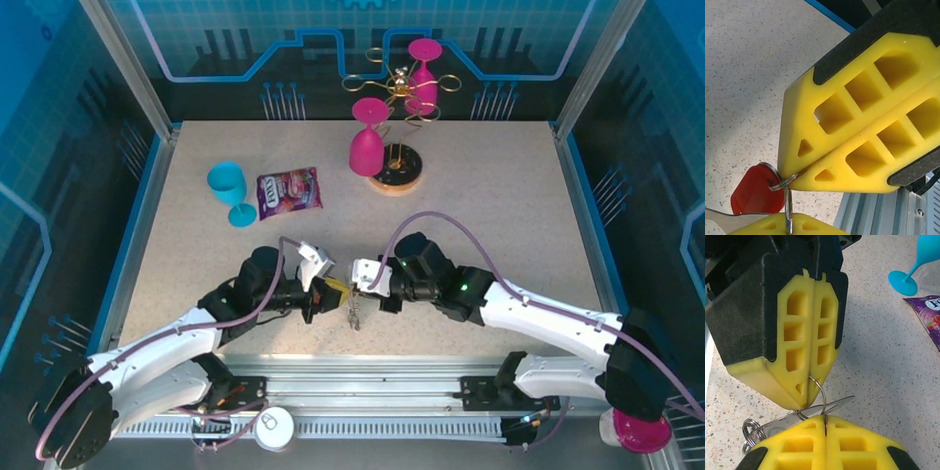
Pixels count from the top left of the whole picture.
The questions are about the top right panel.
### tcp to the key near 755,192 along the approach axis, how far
18 mm more.

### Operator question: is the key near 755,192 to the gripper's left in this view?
yes

